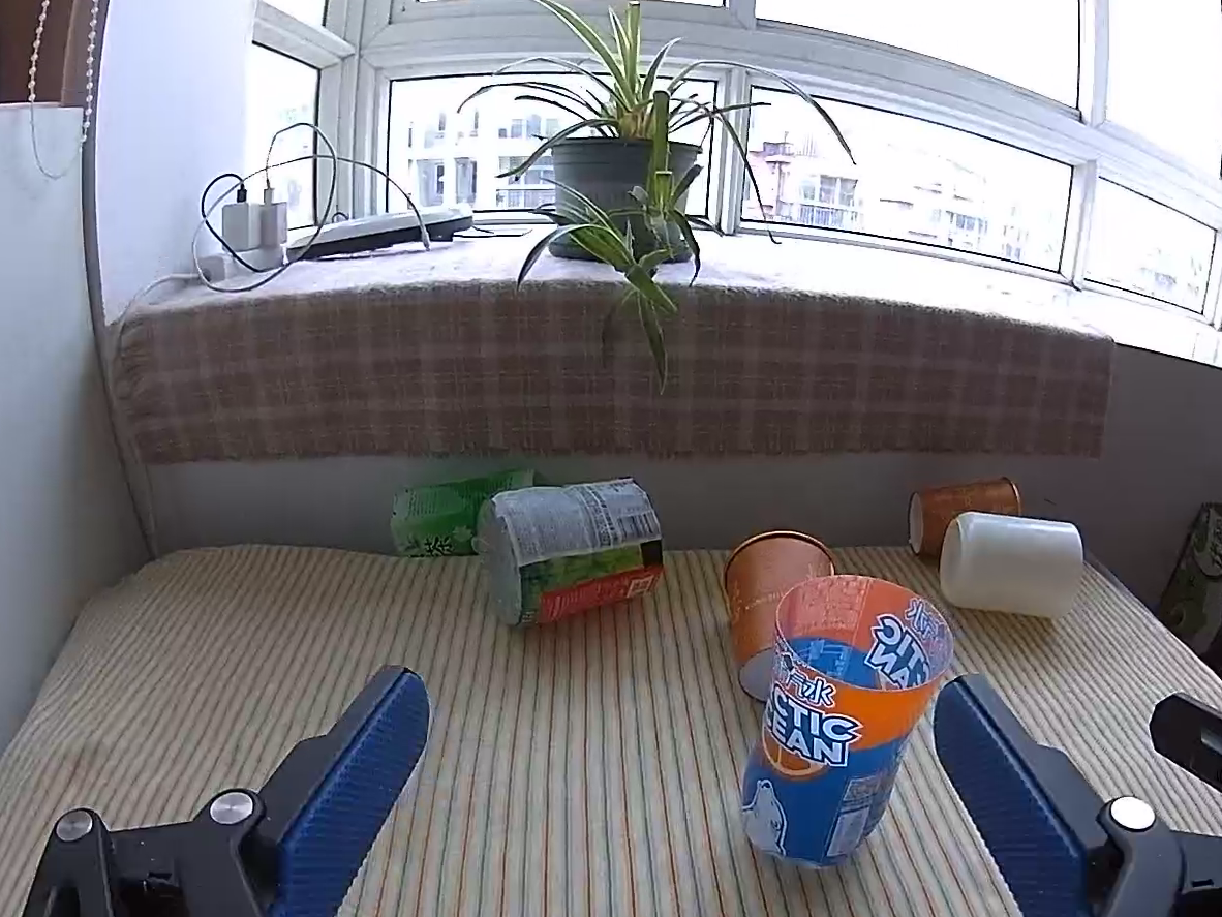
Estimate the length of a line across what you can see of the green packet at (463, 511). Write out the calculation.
Actual span ≈ 5.7 cm
Opposite edges: (458, 480), (471, 553)
Apparent span = sqrt((471 - 458)^2 + (553 - 480)^2) = 74 px
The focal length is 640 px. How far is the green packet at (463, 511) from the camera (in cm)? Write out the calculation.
Depth = focal length * actual span / apparent span = 640 * 5.7 / 74 = 49.3 cm
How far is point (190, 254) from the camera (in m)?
0.485
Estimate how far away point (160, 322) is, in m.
0.380
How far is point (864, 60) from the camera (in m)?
1.011
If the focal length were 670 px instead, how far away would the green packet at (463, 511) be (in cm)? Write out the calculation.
Depth = focal length * actual span / apparent span = 670 * 5.7 / 74 = 51.6 cm
